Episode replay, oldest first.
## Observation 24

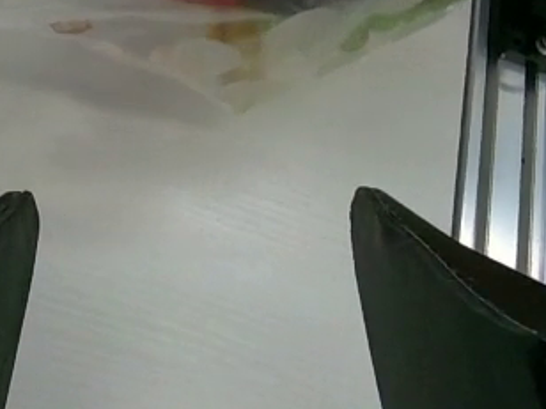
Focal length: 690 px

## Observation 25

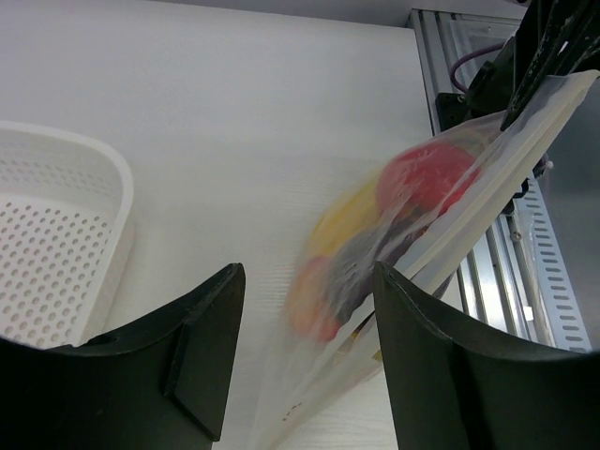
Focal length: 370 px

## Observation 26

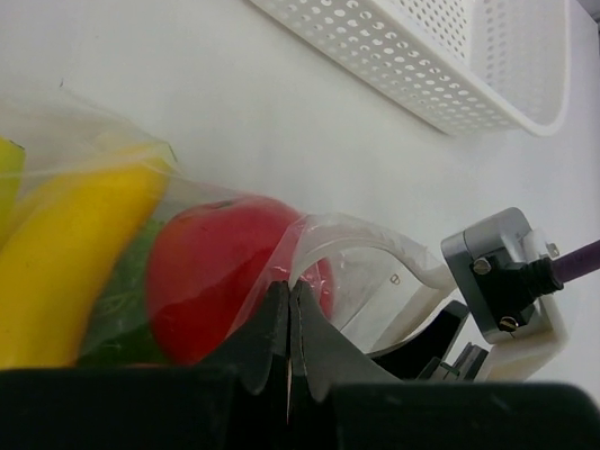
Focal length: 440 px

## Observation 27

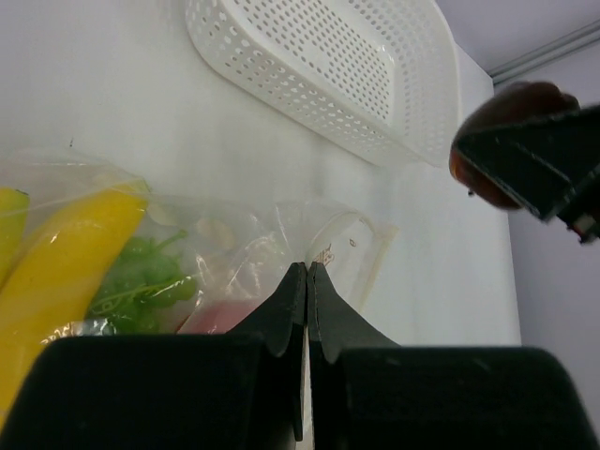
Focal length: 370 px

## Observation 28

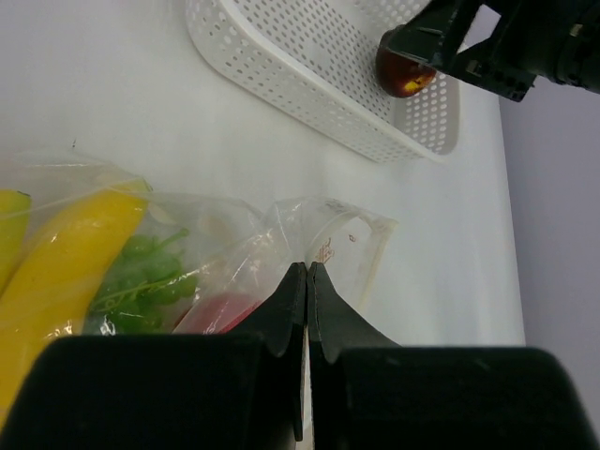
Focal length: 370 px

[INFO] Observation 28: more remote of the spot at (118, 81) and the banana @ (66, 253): the spot at (118, 81)
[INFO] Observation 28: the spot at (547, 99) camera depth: 74 centimeters
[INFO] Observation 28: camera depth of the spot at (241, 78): 32 centimeters
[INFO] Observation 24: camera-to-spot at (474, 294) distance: 9 centimeters
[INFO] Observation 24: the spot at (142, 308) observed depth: 34 centimeters
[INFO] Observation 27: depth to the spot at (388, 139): 36 centimeters
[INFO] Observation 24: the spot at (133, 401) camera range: 33 centimeters
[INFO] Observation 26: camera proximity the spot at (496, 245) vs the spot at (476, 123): the spot at (496, 245)
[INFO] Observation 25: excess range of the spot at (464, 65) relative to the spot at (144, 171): 15 centimeters
